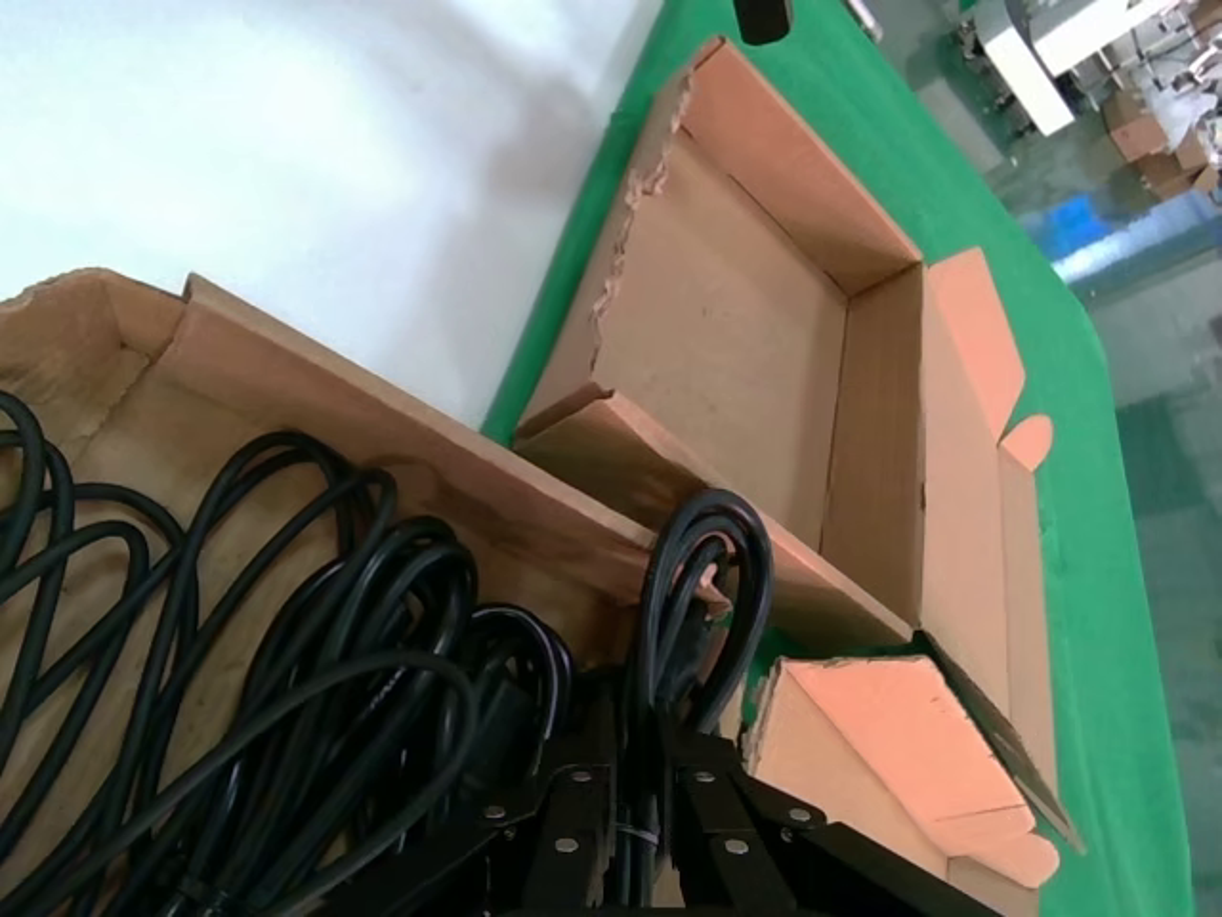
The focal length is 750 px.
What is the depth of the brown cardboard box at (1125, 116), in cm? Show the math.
Real span ≈ 44.1 cm
Opposite edges: (1112, 96), (1150, 154)
Apparent span = sqrt((1150 - 1112)^2 + (154 - 96)^2) = 69 px
Distance from the camera = focal length * real span / apparent span = 750 * 44.1 / 69 = 479.3 cm
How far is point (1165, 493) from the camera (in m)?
3.035
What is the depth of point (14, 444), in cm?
17.2
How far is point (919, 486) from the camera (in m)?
0.348
